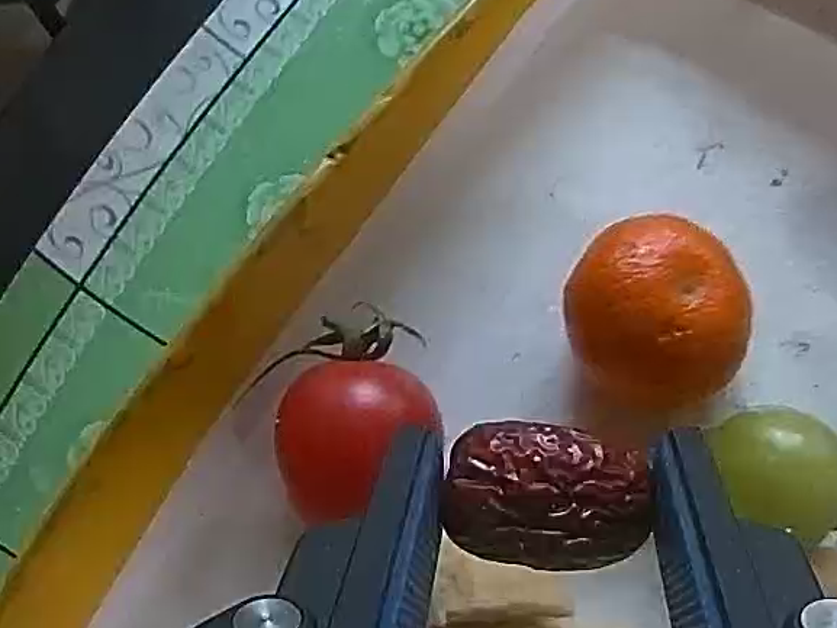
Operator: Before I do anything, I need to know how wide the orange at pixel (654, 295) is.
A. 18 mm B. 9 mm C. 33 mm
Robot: C. 33 mm
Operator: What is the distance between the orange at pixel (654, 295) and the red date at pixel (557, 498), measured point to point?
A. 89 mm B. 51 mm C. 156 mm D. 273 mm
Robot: B. 51 mm
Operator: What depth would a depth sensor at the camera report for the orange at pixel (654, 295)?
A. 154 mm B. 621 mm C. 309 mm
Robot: A. 154 mm
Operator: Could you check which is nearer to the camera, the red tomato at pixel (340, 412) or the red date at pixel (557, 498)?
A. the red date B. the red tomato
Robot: A. the red date
